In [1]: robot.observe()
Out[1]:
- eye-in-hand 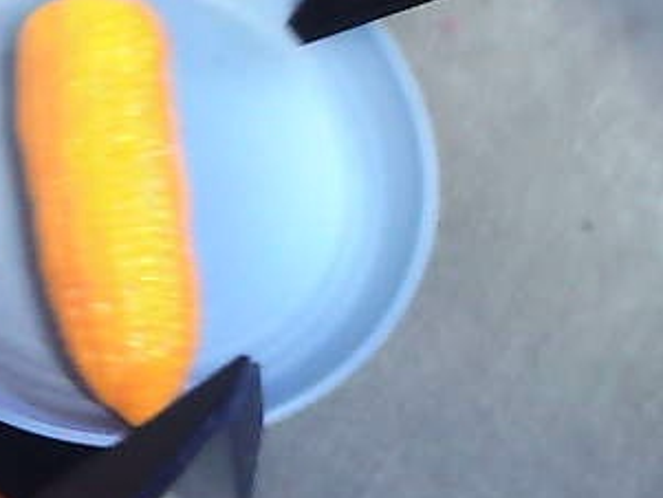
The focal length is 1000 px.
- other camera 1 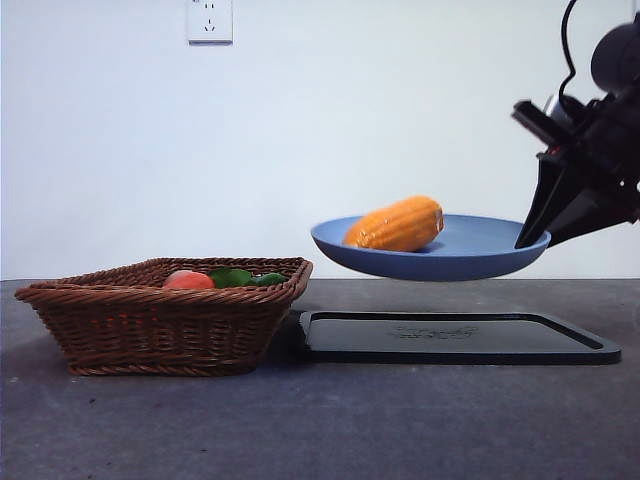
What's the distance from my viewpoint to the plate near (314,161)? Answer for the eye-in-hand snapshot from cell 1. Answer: ~44.6 centimetres
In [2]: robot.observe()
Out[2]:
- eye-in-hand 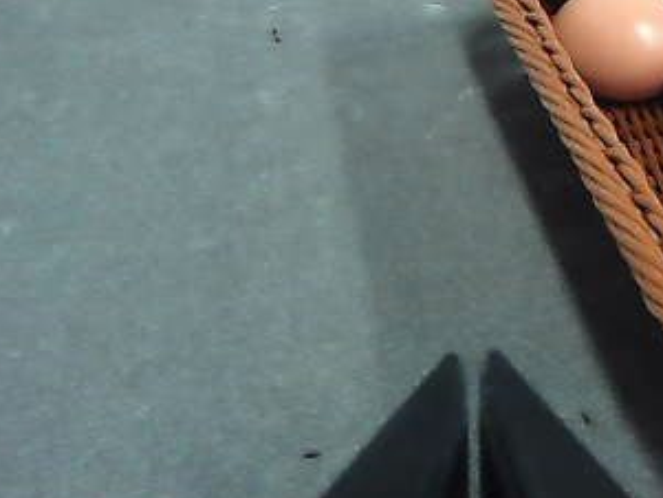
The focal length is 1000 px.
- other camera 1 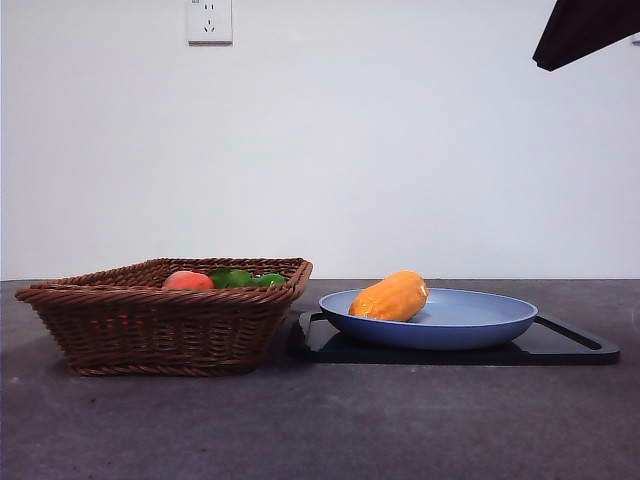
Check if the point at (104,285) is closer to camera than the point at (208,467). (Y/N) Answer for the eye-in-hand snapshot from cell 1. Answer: N
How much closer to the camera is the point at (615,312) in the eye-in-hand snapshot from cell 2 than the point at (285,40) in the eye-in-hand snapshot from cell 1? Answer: 14.9 centimetres
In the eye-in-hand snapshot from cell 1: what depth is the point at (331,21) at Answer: ~40.9 centimetres
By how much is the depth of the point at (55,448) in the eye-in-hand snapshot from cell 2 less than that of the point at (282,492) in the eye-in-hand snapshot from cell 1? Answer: 11.6 centimetres
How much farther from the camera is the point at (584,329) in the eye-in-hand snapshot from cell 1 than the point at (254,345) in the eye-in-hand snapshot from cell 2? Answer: 16.5 centimetres
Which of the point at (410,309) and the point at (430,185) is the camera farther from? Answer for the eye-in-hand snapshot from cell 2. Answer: the point at (430,185)
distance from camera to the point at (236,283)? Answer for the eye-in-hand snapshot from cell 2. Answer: ~33.5 centimetres
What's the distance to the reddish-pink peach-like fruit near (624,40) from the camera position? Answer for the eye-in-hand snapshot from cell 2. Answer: ~34.9 centimetres
